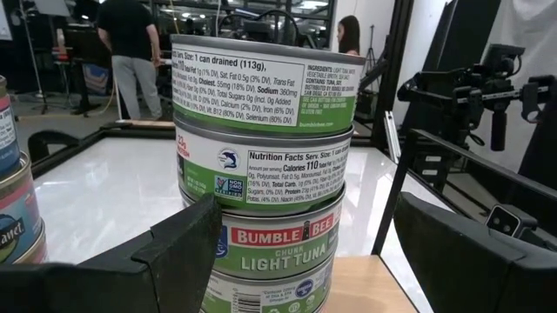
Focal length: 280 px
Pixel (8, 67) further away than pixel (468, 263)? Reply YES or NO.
YES.
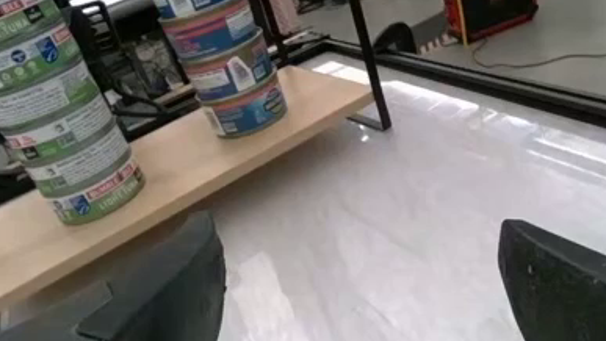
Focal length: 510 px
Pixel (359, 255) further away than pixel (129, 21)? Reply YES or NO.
NO.
